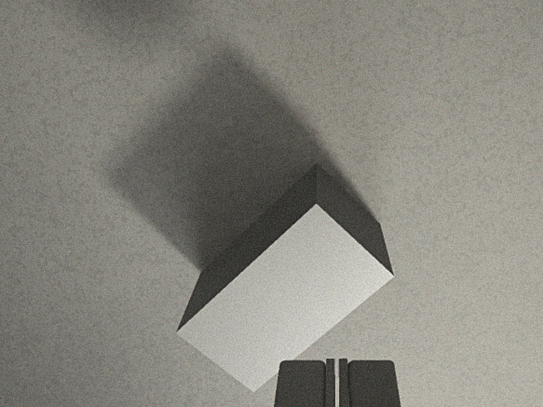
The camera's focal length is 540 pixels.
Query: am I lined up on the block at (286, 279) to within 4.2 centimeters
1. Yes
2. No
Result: 1
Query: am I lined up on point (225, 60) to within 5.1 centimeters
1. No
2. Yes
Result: 1
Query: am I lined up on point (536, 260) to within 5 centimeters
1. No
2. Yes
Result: 1
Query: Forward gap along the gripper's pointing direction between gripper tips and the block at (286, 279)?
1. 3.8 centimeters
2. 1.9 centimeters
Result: 1
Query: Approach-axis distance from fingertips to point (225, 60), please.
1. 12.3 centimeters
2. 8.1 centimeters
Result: 2
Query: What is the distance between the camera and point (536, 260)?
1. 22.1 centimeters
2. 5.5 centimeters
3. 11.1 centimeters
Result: 1
